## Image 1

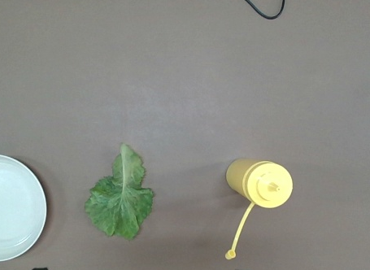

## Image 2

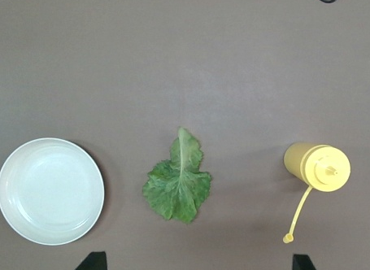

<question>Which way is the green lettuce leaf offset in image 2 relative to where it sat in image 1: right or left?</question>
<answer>right</answer>
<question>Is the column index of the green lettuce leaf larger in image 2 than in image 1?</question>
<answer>yes</answer>
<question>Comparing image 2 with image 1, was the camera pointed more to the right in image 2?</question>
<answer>no</answer>
